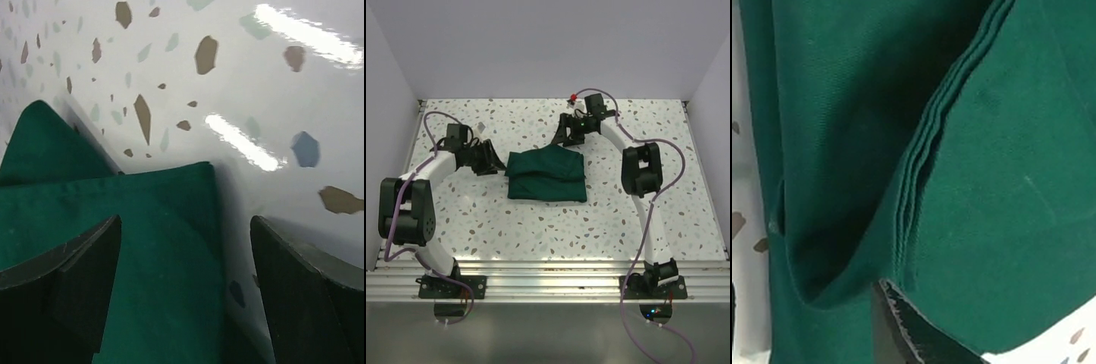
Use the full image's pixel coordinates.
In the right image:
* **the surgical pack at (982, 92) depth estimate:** 185 mm
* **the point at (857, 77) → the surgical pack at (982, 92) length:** 41 mm
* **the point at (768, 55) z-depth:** 182 mm
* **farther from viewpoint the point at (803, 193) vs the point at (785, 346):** the point at (785, 346)
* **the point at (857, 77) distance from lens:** 179 mm
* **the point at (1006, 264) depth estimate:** 283 mm
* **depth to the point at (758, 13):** 176 mm
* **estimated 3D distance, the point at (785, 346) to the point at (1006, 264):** 121 mm
